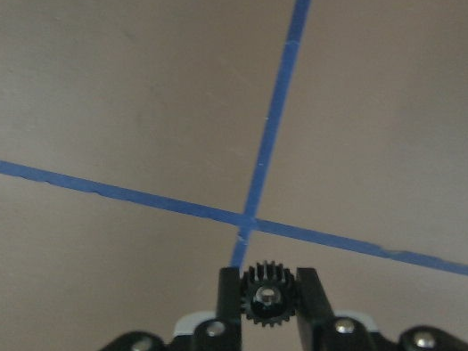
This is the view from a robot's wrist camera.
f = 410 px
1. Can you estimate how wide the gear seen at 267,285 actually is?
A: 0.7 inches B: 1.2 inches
A: 0.7 inches
